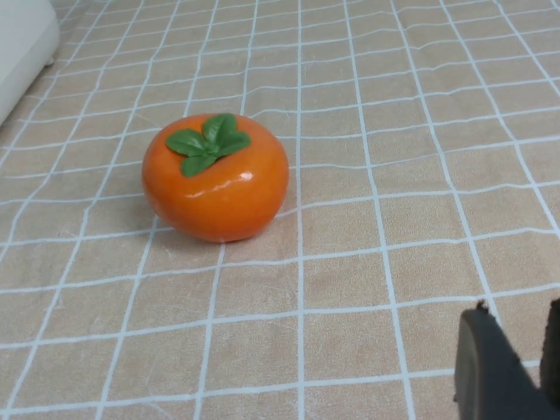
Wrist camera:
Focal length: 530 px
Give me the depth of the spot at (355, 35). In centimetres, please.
Around 51.1 centimetres
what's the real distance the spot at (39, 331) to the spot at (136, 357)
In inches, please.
Around 2.6 inches
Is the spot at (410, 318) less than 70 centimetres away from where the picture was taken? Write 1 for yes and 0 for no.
1
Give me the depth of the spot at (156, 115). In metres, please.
Around 0.466 metres
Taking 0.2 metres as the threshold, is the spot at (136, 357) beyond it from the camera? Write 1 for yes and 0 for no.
1
